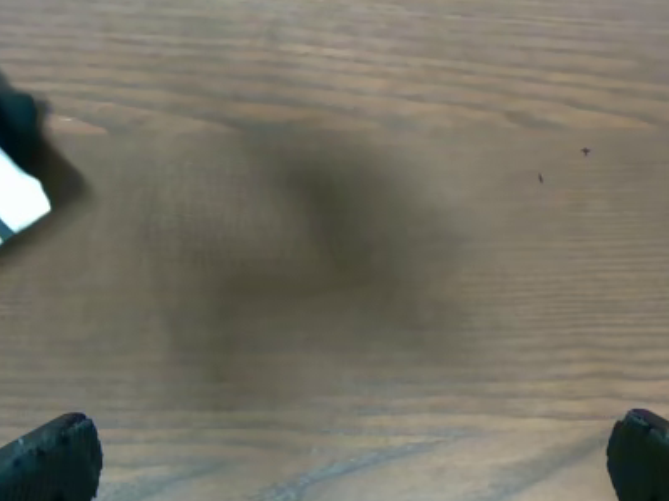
Question: distance camera the point at x=658, y=99
Use cm. No need to be exact. Tell me briefly.
Answer: The point at x=658, y=99 is at a depth of 36 cm.

Question: Of the point at x=129, y=448 and the point at x=659, y=42, which one is farther from the camera? Answer in a sentence.
Answer: Between the point at x=659, y=42 and the point at x=129, y=448, the greater distance from the camera belongs to the point at x=659, y=42.

Question: i need the depth for the point at x=646, y=56
Use cm. No need to be exact. Tell me briefly.
Answer: The point at x=646, y=56 sits 37 cm from the camera.

